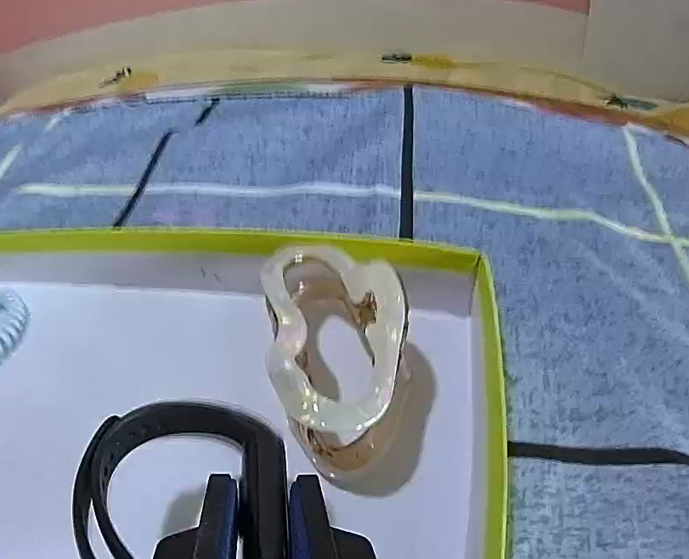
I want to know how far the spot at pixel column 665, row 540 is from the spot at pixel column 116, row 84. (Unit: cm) A straight line from the spot at pixel column 665, row 540 to the spot at pixel column 116, row 84 would be 144.6 cm long.
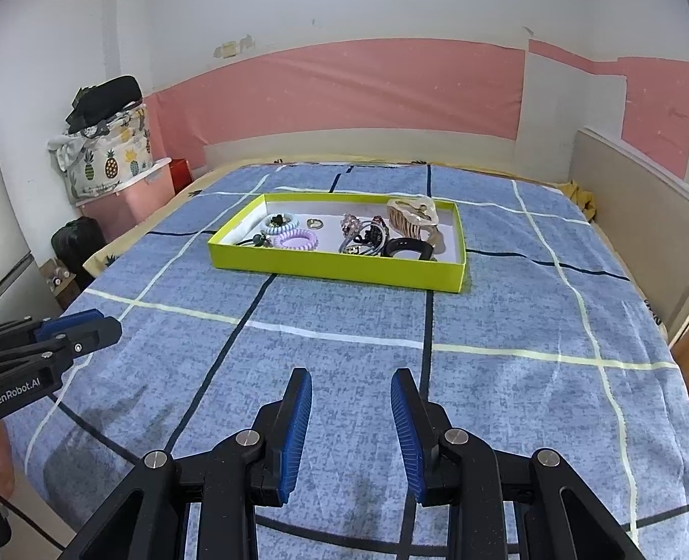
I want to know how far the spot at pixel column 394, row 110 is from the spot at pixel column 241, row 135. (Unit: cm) A straight line from the spot at pixel column 394, row 110 to the spot at pixel column 241, row 135 would be 86.1 cm long.
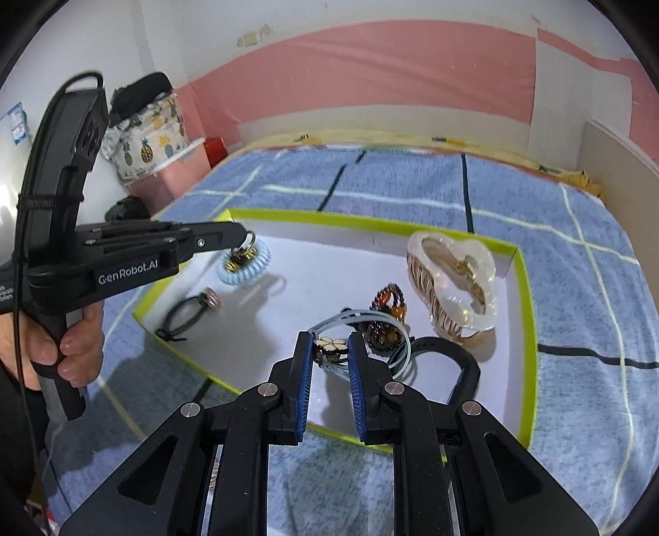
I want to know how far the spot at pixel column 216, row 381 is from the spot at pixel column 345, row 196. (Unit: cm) A straight line from the spot at pixel column 216, row 381 to the spot at pixel column 345, row 196 would be 23.1 cm long.
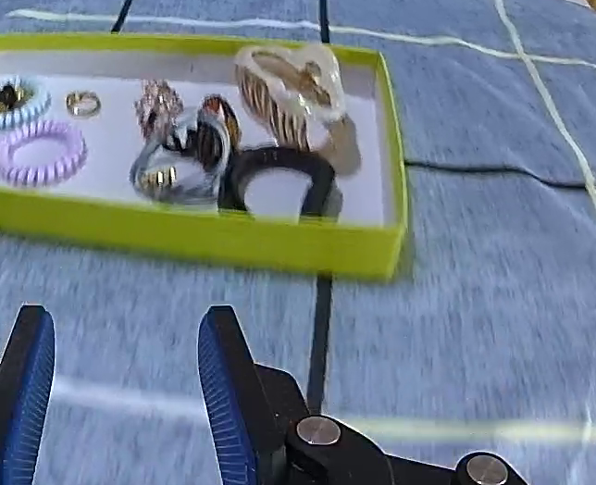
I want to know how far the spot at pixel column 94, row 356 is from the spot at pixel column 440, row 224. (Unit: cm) A straight line from the spot at pixel column 94, row 356 to the spot at pixel column 440, row 224 would be 17.6 cm long.
